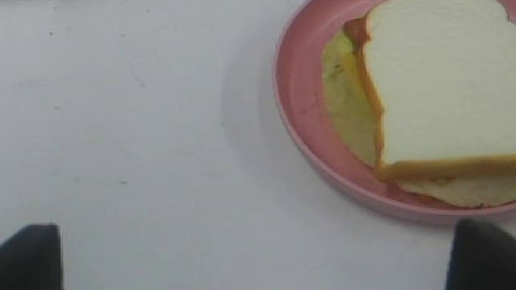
Operator: how far left or right do the fingers have to go to be in line with the sandwich at pixel column 464, row 87
Robot: 12.7 centimeters right
Operator: Give me the fingertip distance to the pink plate at pixel column 297, row 87.
Robot: ~32.6 centimeters
Operator: find the forward offset of the sandwich at pixel column 464, row 87 from the fingertips along the gripper's pointing direction
Robot: ~26.2 centimeters
